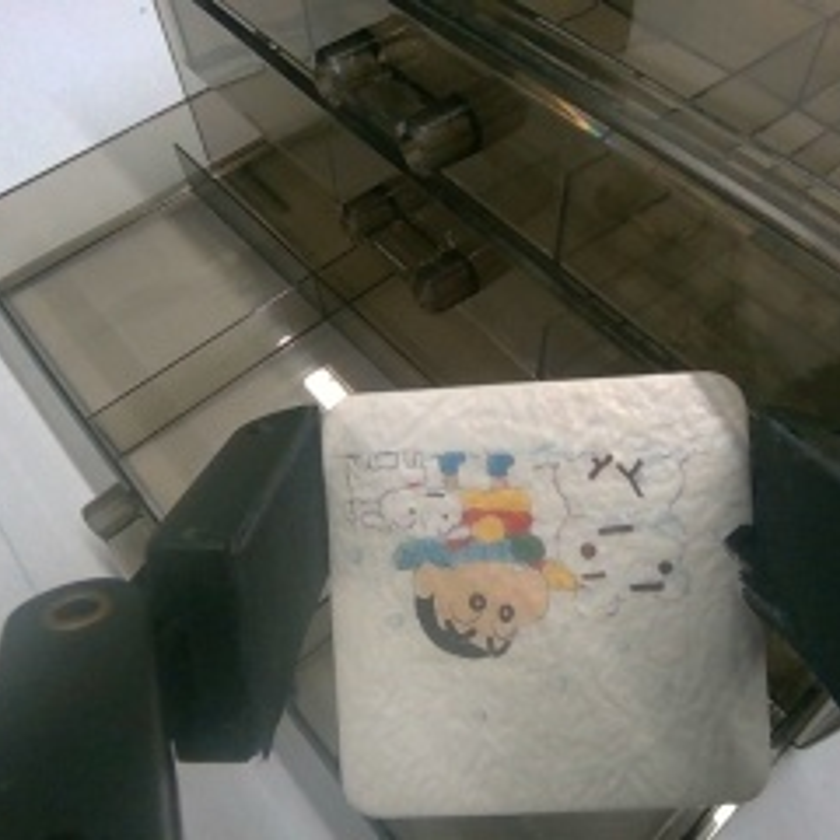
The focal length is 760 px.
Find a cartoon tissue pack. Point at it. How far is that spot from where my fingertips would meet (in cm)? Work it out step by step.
Where the fingertips would meet: at (531, 462), depth ≈ 11.2 cm
Cartoon tissue pack: at (551, 666), depth ≈ 8.5 cm
Ahead = object depth - fingertip depth = 8.5 - 11.2 = -2.7 cm
Right of the fingertips ≈ 0.0 cm
Down from the fingertips ≈ 2.1 cm
Straight-line distance = √(ahead² + right² + down²) = √((-2.7)² + 0.0² + 2.1²) = 3.4 cm
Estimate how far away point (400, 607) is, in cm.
8.7
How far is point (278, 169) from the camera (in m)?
0.244
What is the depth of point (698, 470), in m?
0.089
